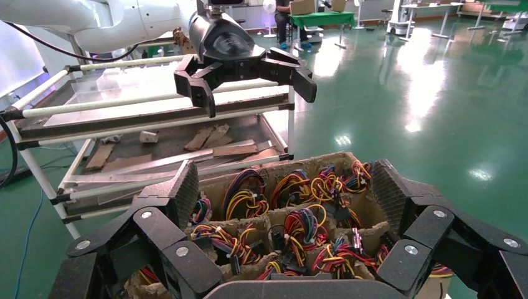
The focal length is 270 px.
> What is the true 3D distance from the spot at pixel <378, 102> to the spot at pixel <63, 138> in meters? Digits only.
2.61
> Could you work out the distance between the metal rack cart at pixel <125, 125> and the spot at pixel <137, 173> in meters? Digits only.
0.36
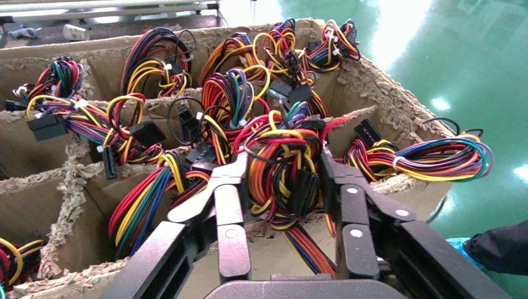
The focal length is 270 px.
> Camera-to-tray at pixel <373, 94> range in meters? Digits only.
0.28
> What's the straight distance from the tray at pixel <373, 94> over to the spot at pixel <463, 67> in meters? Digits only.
2.21
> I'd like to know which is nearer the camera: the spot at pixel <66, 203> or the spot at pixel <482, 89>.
spot at pixel <66, 203>
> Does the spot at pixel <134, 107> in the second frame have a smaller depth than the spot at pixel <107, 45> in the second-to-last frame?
yep
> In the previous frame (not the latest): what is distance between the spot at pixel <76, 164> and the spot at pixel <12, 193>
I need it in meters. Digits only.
0.95
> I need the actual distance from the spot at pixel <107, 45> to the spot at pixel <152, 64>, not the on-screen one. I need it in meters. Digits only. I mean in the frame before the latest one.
1.17
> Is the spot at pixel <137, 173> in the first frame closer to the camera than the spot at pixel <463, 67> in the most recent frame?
yep
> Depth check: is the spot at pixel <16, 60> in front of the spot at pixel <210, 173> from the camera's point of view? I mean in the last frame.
nope
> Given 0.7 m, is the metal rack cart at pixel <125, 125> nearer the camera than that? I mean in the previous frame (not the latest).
nope
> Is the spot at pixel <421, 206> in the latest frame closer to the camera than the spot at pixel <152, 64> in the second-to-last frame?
yep
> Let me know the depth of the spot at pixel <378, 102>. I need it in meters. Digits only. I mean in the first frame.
2.73
